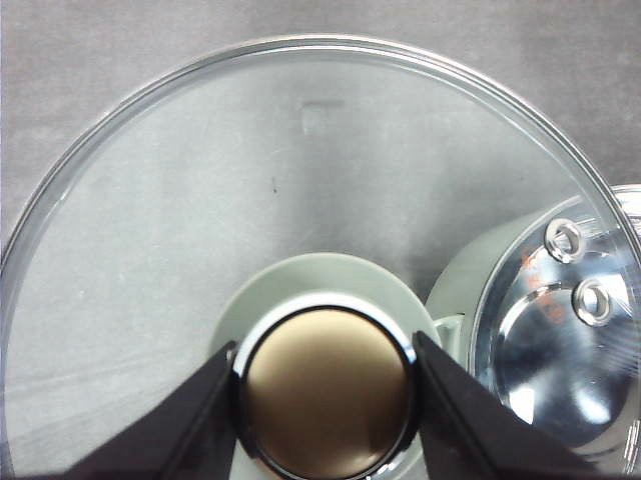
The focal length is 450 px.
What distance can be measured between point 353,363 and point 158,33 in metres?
0.45

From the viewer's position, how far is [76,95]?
1.413 ft

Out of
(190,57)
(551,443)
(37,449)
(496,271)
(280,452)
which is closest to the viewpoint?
(551,443)

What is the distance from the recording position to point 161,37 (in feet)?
1.47

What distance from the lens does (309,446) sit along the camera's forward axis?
94 millimetres

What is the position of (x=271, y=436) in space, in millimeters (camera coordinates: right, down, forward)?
(-13, 41, 95)

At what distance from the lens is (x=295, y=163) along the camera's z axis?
1.404 feet

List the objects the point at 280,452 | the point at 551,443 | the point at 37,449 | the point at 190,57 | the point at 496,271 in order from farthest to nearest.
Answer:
1. the point at 190,57
2. the point at 37,449
3. the point at 496,271
4. the point at 280,452
5. the point at 551,443

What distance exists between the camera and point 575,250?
26.2 cm

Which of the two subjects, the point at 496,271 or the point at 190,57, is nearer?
the point at 496,271

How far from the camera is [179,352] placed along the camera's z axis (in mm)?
388

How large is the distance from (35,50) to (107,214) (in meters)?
0.18

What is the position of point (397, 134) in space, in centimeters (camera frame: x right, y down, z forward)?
(6.1, -10.1, 43.8)

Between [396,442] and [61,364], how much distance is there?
37.9cm

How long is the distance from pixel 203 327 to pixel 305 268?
304mm

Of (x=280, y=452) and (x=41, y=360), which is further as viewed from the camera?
(x=41, y=360)

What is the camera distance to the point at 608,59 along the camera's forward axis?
463 mm

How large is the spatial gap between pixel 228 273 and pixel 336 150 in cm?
15.2

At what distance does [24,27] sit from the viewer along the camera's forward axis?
1.451ft

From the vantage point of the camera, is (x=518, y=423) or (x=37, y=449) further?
(x=37, y=449)

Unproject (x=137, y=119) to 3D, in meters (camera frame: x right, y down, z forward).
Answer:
(-0.071, -0.043, 0.165)

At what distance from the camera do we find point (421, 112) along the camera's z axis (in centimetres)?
44.4

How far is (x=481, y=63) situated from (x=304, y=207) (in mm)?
230
